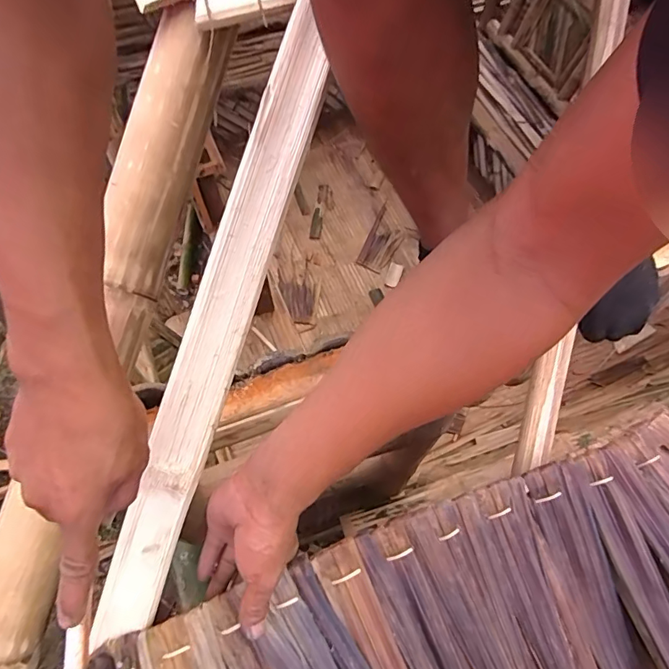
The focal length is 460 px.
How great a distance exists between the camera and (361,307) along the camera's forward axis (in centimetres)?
274.5

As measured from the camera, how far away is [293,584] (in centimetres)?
37.4

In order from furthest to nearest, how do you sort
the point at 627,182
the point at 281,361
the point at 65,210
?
the point at 281,361 → the point at 65,210 → the point at 627,182

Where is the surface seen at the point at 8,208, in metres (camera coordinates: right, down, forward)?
(-0.161, -0.061, 0.238)

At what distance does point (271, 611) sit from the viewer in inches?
14.44

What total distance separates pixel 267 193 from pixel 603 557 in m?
0.434

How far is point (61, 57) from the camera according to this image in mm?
232

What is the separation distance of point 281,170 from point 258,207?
0.115ft

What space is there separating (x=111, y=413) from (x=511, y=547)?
34.3cm

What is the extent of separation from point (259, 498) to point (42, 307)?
181mm

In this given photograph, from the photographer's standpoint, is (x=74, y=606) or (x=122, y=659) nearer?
(x=74, y=606)

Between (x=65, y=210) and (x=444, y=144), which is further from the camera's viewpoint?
(x=444, y=144)

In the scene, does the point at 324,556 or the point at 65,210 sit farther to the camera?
the point at 324,556

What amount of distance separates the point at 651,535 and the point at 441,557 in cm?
19.1

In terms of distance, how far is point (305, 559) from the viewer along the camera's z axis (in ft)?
1.246

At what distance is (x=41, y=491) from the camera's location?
27.2 cm

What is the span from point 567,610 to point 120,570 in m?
0.384

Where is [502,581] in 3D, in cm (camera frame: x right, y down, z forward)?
(14.8, 21.9, 38.4)

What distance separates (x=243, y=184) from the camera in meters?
0.384

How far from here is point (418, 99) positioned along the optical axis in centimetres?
34.1

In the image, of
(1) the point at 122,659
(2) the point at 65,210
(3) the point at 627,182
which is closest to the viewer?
(3) the point at 627,182

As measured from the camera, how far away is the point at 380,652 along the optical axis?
36.0 centimetres

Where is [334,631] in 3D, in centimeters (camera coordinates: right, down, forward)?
(0.0, 24.7, 36.3)
